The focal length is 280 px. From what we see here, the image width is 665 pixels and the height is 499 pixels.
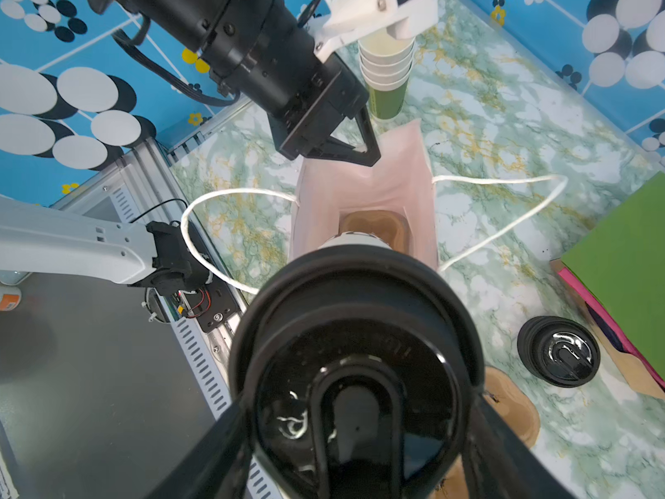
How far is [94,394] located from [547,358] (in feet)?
2.400

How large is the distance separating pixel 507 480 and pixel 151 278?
449 mm

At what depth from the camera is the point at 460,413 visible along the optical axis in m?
0.081

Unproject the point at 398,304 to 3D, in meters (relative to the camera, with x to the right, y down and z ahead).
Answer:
(0.019, 0.015, 0.079)

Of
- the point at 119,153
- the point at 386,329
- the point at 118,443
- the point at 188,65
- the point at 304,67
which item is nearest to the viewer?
the point at 386,329

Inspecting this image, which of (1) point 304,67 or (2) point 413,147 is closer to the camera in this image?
(1) point 304,67

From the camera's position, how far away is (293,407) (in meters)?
0.087

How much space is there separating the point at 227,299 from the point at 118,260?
19.1cm

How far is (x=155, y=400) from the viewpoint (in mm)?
505

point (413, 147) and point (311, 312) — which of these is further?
point (413, 147)

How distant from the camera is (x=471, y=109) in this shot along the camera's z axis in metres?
0.516

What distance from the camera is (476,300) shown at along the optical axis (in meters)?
0.446

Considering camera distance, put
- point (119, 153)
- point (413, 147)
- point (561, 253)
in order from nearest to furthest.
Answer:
point (413, 147) < point (561, 253) < point (119, 153)

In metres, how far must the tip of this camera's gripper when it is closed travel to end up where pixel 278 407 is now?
0.024

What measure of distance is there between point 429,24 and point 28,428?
0.806 m

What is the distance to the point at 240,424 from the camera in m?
0.080

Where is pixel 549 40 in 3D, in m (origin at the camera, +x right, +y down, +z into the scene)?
(0.426, -0.385, 0.503)

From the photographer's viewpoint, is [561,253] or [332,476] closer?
[332,476]

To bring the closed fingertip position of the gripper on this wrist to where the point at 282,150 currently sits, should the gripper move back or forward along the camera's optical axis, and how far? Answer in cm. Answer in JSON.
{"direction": "forward", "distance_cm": 9.5}

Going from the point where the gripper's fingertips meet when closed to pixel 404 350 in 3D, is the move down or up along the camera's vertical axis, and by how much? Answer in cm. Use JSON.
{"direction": "up", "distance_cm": 2.1}

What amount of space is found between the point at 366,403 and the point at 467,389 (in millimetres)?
30

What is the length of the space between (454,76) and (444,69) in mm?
27

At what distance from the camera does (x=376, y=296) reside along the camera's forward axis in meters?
0.080

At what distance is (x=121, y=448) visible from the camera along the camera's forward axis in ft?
1.631

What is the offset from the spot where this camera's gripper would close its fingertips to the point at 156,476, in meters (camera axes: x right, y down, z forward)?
(-0.285, 0.291, 0.383)

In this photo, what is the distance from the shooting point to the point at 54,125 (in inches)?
20.44

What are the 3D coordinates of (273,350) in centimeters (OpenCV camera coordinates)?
(-1.6, 2.7, 8.1)
